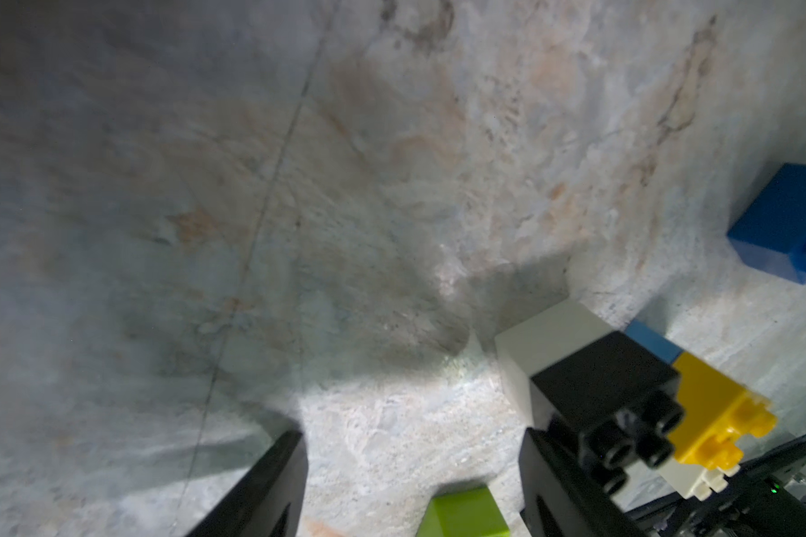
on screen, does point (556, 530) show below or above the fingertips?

below

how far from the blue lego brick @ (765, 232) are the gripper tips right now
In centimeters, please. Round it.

15

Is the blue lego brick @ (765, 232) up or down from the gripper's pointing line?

up

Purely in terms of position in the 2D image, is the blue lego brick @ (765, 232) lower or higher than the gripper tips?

higher

